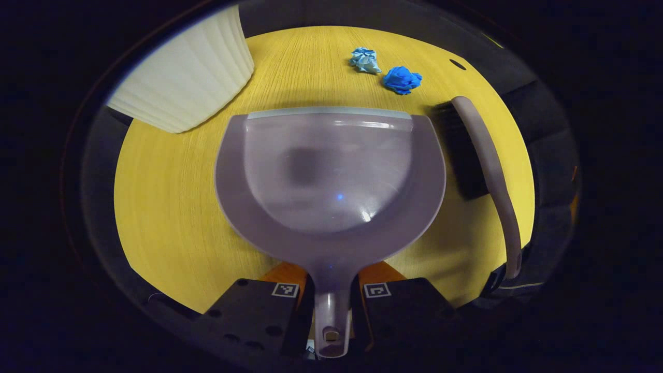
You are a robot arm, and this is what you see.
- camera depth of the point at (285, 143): 15.0 cm
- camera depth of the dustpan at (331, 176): 15.2 cm
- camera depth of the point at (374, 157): 15.3 cm
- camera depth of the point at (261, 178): 14.8 cm
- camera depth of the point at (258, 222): 12.8 cm
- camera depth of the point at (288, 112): 14.3 cm
